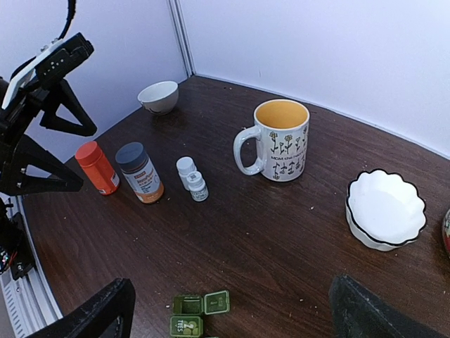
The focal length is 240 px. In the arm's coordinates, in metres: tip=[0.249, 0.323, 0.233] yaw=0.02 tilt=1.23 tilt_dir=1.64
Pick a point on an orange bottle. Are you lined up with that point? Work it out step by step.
Orange bottle: pixel (98, 167)
Where the gripper would land if it went straight down: below the picture
Error right in the picture ≈ -0.272 m
Error up in the picture ≈ 0.266 m
Picture right, in the arm's axes = (cos(yaw), sin(yaw)) = (cos(0.02), sin(0.02)) = (1.000, 0.020)
Picture up, in the arm's axes = (-sin(yaw), cos(yaw)) = (-0.020, 1.000)
Move = error right × picture right + error up × picture up = -0.272 × (1.000, 0.020) + 0.266 × (-0.020, 1.000) = (-0.277, 0.261) m
Goal = tip + move = (0.249, 0.323) + (-0.277, 0.261) = (-0.028, 0.584) m
Length of the move = √((-0.277)² + 0.261²) = 0.381 m
Lined up (within 0.02 m)? 0.381 ≥ 0.02, so no
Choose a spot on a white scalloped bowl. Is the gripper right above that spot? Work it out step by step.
White scalloped bowl: pixel (384, 209)
Where the gripper would land if it went straight down: below the picture
Error right in the picture ≈ 0.223 m
Error up in the picture ≈ 0.161 m
Picture right, in the arm's axes = (cos(yaw), sin(yaw)) = (cos(0.02), sin(0.02)) = (1.000, 0.020)
Picture up, in the arm's axes = (-sin(yaw), cos(yaw)) = (-0.020, 1.000)
Move = error right × picture right + error up × picture up = 0.223 × (1.000, 0.020) + 0.161 × (-0.020, 1.000) = (0.220, 0.165) m
Goal = tip + move = (0.249, 0.323) + (0.220, 0.165) = (0.469, 0.488) m
Length of the move = √(0.220² + 0.165²) = 0.275 m
Lined up (within 0.02 m)? 0.275 ≥ 0.02, so no
